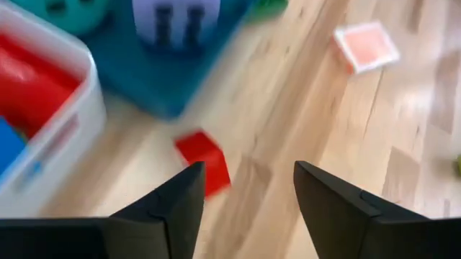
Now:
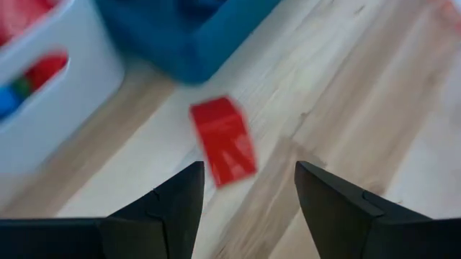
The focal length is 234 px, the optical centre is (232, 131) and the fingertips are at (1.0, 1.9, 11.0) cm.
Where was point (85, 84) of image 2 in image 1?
[84, 132]
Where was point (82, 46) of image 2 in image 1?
[89, 108]
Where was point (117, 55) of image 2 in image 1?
[102, 101]
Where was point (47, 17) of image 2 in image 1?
[73, 100]
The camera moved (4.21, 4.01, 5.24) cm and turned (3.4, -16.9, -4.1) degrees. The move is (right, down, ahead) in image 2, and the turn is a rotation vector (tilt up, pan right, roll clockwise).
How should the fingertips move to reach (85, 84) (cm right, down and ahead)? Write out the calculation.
Same point in image 1: (84, 132)
Lens distortion: small
With the camera's turn undone = (84, 132) rotated by (-3.4, 16.9, 4.1) degrees = (167, 138)
Disparity in x = 167 - 85 = 82 px
Pixels from centre = 167 - 232 = -65 px
Depth = (focal length * move right - pixels from centre * move ahead) / disparity = (234 * 4.21 - (-65) * 5.24) / 82 = (985.14 - (-340.6)) / 82 = 1325.74 / 82 = 16.2 cm
Right of the camera = (x - centre x) * depth / focal length = (85 - 232) * 16.2 / 234 = -10.2 cm
Down from the camera = (y - centre y) * depth / focal length = (84 - 131) * 16.2 / 234 = -3.3 cm
From the fingertips = (right, down, depth) - fingertips = (-10.2, -3.3, 16.2) - (1.0, 1.9, 11.0) = (-11.2, -5.2, 5.2) cm
Between the fingers? no
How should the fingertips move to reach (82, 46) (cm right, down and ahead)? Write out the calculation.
Same point in image 1: (89, 108)
Lens distortion: small
With the camera's turn undone = (89, 108) rotated by (-3.4, 16.9, 4.1) degrees = (173, 117)
Disparity in x = 173 - 82 = 91 px
Pixels from centre = 173 - 232 = -59 px
Depth = (focal length * move right - pixels from centre * move ahead) / disparity = (234 * 4.21 - (-59) * 5.24) / 91 = (985.14 - (-309.16)) / 91 = 1294.3 / 91 = 14.2 cm
Right of the camera ≈ -9.2 cm
Down from the camera ≈ -5.3 cm
From the fingertips = (right, down, depth) - fingertips = (-9.2, -5.3, 14.2) - (1.0, 1.9, 11.0) = (-10.2, -7.2, 3.2) cm
Between the fingers? no
